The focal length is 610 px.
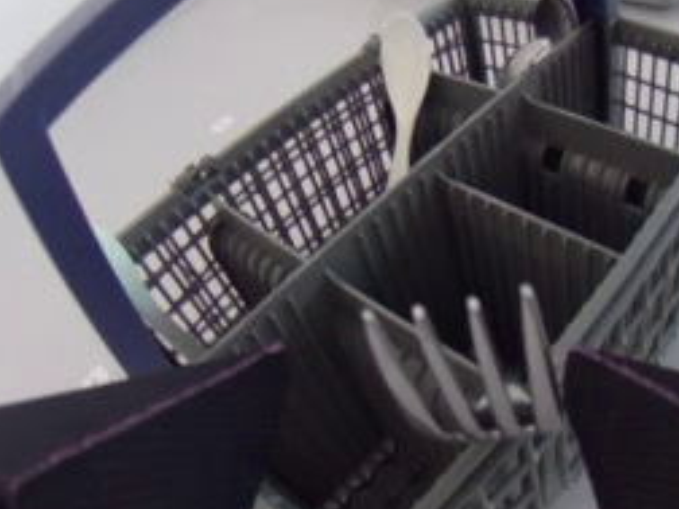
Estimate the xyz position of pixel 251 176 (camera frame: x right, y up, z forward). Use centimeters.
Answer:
(-3.5, 3.1, 24.0)

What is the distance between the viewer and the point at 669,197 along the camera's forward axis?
15.6 cm

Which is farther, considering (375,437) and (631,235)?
(375,437)

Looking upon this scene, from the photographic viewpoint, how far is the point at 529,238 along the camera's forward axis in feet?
0.596

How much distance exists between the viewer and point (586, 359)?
0.317 feet

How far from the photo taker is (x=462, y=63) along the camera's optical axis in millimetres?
290

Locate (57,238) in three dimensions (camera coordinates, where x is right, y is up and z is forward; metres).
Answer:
(-0.055, 0.003, 0.110)

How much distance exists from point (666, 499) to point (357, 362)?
0.140 m

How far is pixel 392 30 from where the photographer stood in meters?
0.244

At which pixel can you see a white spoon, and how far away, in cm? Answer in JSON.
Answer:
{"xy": [402, 65], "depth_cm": 24.5}

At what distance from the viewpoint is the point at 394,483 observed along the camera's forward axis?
23.6cm

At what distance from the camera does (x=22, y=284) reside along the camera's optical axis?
414 millimetres

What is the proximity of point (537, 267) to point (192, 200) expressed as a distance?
0.124 metres

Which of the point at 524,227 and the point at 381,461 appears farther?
the point at 381,461

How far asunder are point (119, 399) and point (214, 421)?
0.053 feet

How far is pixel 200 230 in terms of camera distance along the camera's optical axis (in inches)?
9.03

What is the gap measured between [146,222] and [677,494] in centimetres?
19.1
